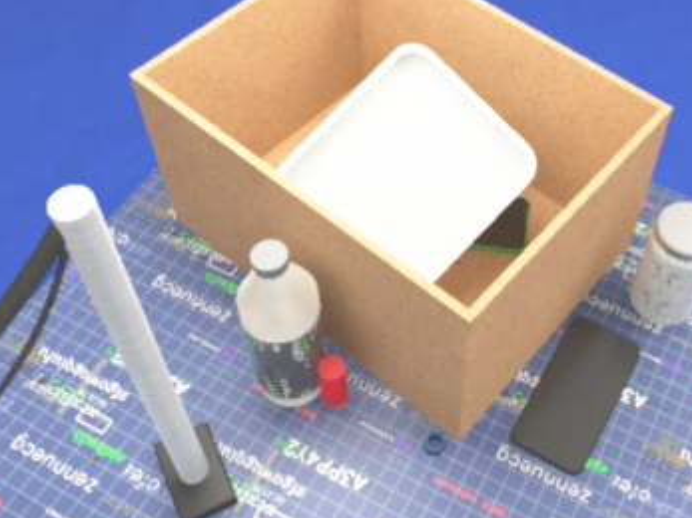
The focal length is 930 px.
[request] How far is the tray near x=413, y=162 from where the picture was taken, in centimetres? Roughly is fine.
[reply] 93
[request] Report the point-to-point distance between the phone near x=575, y=395 and the tray near x=413, y=162. Use centimetres. Roughly is fine.
[reply] 28
[request] Looking at this photo, what's the depth of the bottle near x=282, y=325, in centimetres? Roughly is fine.
[reply] 80
[request] How far away from the viewer does the phone near x=575, y=395 sit, in centimetres? Roughly is fine.
[reply] 90
[request] Is the surface at x=182, y=146 more distant from the camera than 40 centimetres? (Y/N)
[reply] Y
[request] Straight-line distance, the bottle near x=282, y=325 to the cylinder near x=332, y=381, in centimetres? Roughly is fine.
[reply] 10
[request] In this picture, how far from the camera is the cylinder near x=332, y=381, in centimetres? Roughly is fine.
[reply] 88
